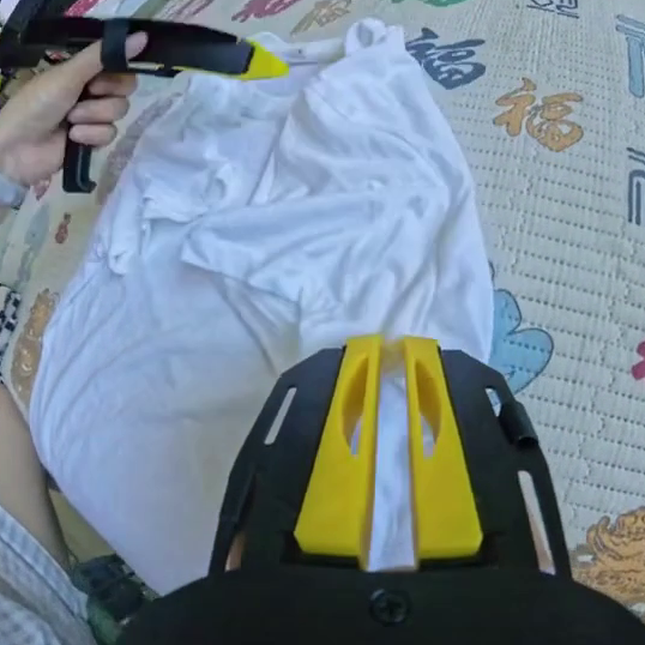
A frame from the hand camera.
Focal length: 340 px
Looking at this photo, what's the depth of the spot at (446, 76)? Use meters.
0.210 meters
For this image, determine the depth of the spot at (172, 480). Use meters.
0.238 meters
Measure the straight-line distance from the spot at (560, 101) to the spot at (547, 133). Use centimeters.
3.7 centimeters
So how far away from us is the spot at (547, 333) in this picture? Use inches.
6.0 inches
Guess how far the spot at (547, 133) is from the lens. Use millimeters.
171 millimeters
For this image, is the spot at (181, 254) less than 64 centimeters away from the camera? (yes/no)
Yes
